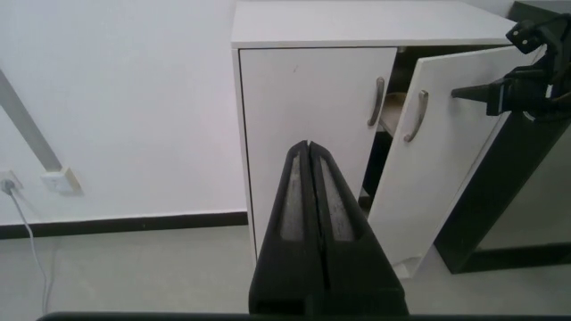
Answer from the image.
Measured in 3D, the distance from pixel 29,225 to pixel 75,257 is 22.3 cm.
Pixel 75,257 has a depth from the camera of 111.4 cm.
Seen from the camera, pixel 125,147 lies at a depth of 94.5 cm.
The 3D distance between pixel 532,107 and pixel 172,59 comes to 78.4 cm.
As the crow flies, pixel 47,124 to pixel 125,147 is 21.8 cm.
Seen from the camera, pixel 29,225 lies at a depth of 112.4 cm.
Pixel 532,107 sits 41.5 cm from the camera.
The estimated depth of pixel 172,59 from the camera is 78.3 cm.
